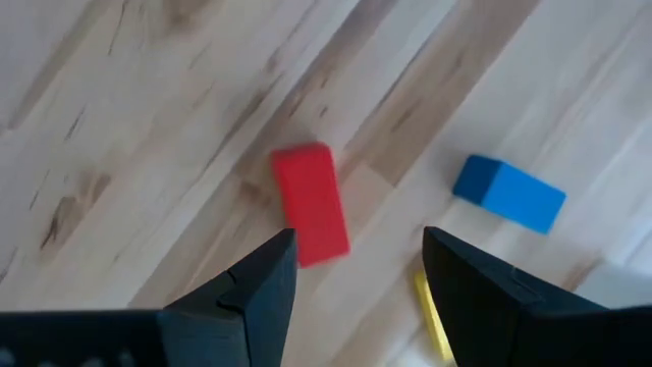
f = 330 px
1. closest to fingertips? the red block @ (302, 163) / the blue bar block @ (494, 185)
red block
